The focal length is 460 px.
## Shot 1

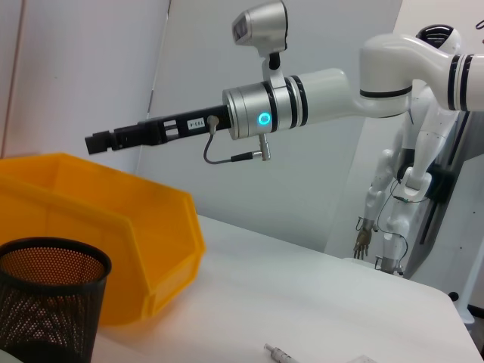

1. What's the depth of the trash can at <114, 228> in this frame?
about 0.41 m
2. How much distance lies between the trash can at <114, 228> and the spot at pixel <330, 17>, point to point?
about 0.56 m
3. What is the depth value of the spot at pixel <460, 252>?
about 1.86 m
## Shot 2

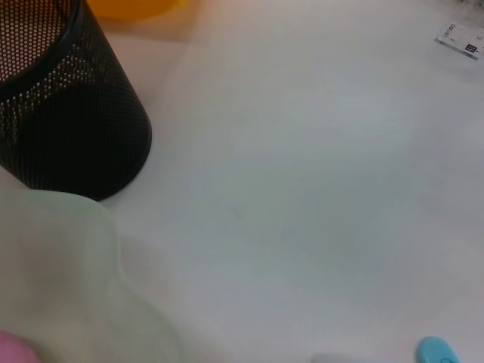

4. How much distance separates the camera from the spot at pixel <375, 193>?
about 0.24 m
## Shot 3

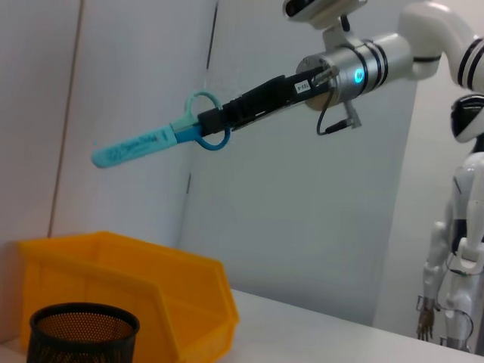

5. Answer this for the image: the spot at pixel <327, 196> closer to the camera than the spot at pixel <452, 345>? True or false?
true
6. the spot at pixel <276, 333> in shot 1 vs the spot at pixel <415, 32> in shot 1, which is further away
the spot at pixel <415, 32> in shot 1
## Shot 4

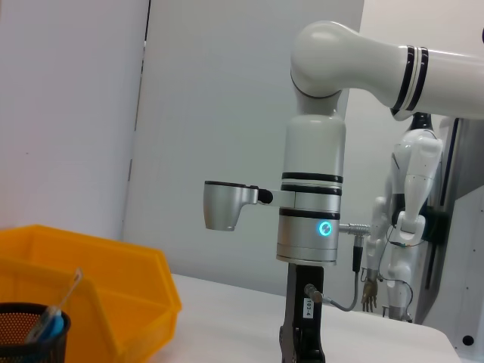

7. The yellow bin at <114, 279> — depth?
about 0.55 m
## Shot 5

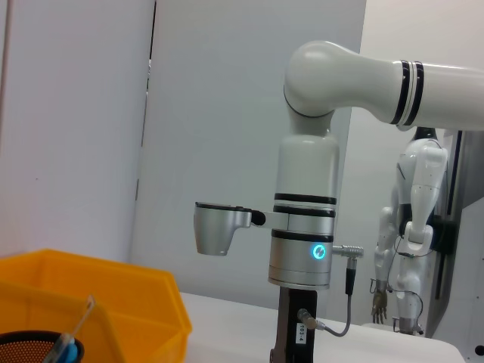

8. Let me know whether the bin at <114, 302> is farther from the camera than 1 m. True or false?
false
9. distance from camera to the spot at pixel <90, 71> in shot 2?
about 0.19 m
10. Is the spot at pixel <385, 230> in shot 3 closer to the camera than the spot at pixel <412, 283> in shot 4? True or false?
true
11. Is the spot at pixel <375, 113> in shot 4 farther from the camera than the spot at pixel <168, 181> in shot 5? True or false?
true
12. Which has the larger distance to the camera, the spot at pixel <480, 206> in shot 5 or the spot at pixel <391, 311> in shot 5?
the spot at pixel <391, 311> in shot 5
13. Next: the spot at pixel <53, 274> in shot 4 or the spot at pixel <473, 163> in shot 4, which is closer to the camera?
the spot at pixel <53, 274> in shot 4
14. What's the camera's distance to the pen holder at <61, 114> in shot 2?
about 0.19 m
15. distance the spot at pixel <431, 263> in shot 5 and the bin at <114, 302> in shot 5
about 1.57 m
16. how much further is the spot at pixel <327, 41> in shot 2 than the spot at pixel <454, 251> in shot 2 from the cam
about 0.06 m
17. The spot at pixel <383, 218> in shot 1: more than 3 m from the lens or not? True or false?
false
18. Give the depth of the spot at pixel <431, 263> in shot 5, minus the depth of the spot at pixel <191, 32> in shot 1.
0.99 m
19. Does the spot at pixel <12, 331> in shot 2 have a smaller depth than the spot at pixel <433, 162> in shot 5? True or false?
true
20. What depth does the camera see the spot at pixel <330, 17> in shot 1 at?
about 0.79 m
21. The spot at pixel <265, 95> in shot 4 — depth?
about 0.84 m
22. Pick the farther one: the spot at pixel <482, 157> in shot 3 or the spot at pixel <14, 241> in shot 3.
the spot at pixel <482, 157> in shot 3
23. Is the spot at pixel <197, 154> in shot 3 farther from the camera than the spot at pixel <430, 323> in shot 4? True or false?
false
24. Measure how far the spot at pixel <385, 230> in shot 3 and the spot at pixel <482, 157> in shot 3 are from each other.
about 1.17 m
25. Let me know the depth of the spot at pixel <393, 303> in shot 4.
about 1.71 m
